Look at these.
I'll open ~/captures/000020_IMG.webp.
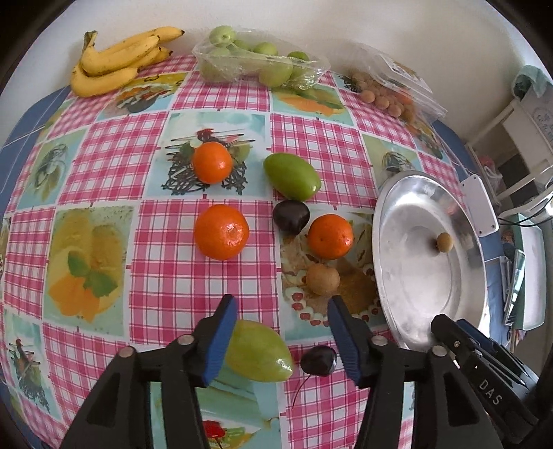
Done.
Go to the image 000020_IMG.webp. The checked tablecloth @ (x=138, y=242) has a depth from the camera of 15.3 centimeters.
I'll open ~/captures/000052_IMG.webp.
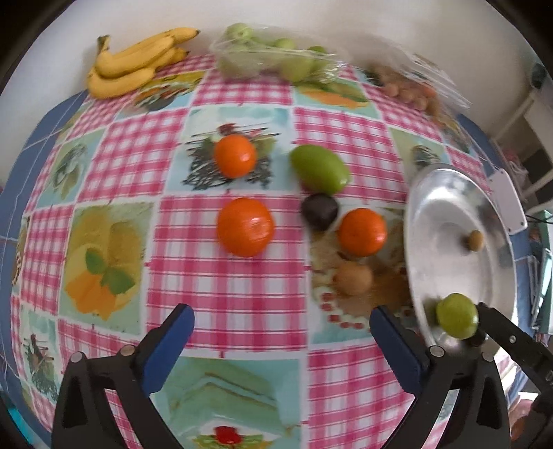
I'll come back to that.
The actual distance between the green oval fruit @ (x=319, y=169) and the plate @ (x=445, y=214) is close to 17.3 centimeters.
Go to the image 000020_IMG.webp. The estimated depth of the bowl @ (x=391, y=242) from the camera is 21.0 centimeters.
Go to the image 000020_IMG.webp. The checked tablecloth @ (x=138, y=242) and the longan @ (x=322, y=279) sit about 15.5 centimeters from each other.
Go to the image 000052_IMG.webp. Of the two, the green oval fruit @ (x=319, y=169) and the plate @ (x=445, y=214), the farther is the plate.
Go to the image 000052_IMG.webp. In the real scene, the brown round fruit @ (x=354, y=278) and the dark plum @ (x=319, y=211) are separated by 5.5 centimeters, point to point.
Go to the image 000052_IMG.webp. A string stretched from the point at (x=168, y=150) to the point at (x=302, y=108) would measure 16.0 centimeters.
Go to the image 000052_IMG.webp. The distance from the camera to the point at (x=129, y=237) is 15.3 centimeters.
